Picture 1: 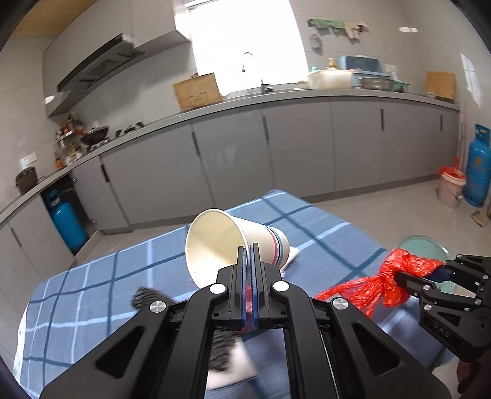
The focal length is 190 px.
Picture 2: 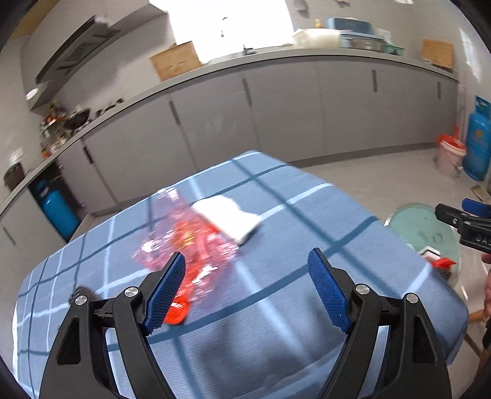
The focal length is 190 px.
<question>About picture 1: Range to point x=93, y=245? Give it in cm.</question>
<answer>138.3</answer>
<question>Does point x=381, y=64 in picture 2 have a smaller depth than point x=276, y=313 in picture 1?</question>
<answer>No.</answer>
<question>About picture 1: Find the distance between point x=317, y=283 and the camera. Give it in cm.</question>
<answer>25.7</answer>
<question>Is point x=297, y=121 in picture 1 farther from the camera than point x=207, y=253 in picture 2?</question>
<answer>Yes.</answer>
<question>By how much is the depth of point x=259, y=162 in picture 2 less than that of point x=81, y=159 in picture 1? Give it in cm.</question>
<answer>73.9</answer>
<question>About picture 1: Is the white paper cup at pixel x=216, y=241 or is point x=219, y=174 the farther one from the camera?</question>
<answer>point x=219, y=174</answer>
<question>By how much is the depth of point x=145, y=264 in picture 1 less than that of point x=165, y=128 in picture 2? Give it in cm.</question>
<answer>69.6</answer>
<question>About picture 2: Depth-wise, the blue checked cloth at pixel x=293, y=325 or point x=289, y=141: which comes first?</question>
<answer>blue checked cloth at pixel x=293, y=325</answer>
